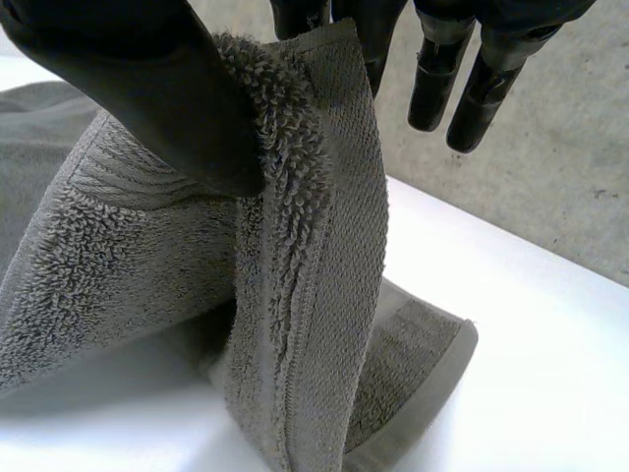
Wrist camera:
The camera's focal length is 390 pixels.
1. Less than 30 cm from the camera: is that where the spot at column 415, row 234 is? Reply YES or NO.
NO
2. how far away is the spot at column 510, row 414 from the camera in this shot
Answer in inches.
That's 13.3 in.
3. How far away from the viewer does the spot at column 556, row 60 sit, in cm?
53.0 cm.
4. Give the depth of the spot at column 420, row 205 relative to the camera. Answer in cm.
Roughly 63.2 cm from the viewpoint.
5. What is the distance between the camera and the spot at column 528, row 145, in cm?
The depth is 57.6 cm.
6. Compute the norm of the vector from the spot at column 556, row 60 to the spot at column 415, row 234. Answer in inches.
~12.1 in
